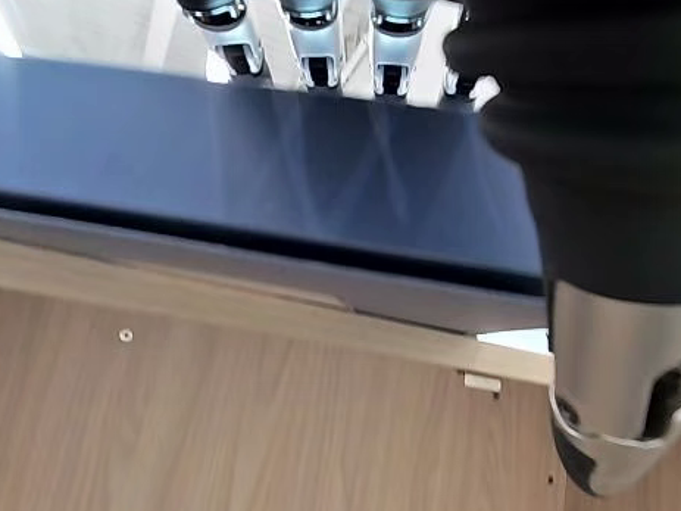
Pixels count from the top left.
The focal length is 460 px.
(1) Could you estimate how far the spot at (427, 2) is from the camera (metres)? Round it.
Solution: 0.10
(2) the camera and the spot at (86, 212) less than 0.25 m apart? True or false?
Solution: True.
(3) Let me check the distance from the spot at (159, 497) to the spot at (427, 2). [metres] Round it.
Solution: 0.38
